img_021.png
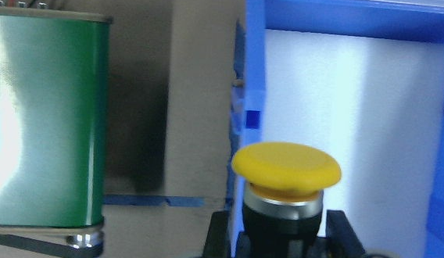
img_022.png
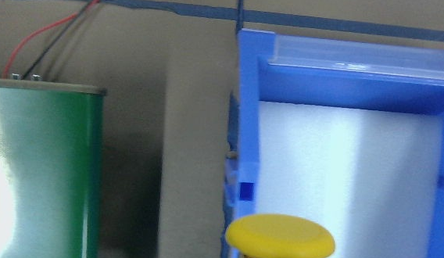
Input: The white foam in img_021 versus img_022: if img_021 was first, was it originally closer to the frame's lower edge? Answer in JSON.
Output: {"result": "no"}
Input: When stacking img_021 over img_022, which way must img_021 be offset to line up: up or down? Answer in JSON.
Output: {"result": "down"}
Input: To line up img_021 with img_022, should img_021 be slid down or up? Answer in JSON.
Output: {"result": "down"}
